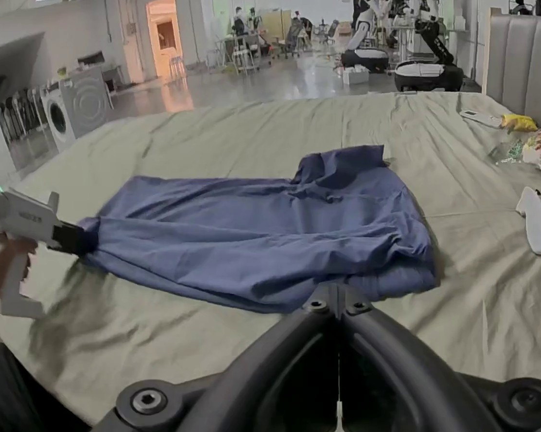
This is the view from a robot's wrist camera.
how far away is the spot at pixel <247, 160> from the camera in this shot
About 65.2 centimetres.
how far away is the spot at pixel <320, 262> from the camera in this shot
About 32.7 centimetres.
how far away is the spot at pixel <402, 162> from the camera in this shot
About 52.1 centimetres.
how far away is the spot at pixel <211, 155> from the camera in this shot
About 71.3 centimetres.
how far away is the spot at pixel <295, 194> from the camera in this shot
About 48.6 centimetres.
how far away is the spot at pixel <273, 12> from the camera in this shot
About 563.6 centimetres.
